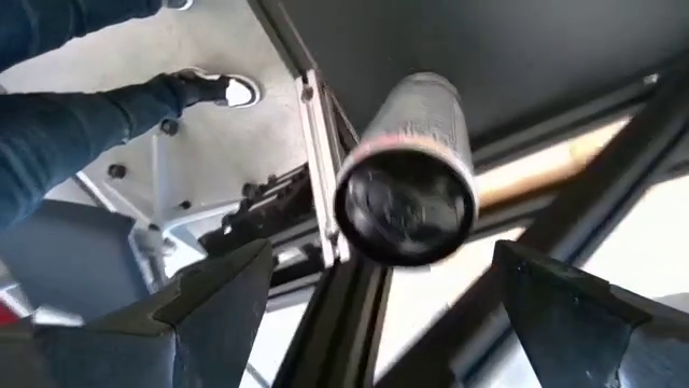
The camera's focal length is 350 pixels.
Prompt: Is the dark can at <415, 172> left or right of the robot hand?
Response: right

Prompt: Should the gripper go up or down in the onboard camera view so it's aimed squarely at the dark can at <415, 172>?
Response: up

